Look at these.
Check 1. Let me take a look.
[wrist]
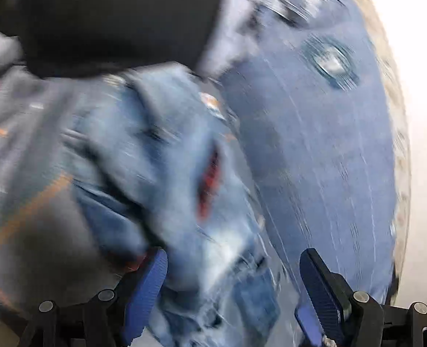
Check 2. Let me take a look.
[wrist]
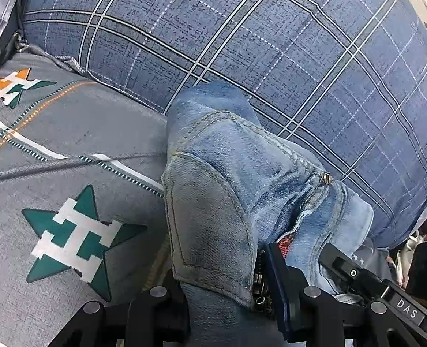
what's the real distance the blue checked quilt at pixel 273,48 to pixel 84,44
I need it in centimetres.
24.6
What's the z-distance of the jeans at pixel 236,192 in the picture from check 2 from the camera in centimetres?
11.6
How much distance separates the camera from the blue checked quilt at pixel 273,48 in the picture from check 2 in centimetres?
24.8
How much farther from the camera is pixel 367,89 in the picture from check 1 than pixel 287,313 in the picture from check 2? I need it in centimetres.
40.0
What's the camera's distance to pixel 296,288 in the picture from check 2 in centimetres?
8.1
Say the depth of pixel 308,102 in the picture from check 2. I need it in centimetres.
29.2
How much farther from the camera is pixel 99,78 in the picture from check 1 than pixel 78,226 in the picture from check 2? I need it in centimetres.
2.8
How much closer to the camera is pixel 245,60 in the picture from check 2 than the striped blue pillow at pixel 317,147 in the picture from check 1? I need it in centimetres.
26.4
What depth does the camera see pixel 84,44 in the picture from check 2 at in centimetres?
22.9
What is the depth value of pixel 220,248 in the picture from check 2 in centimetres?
10.1
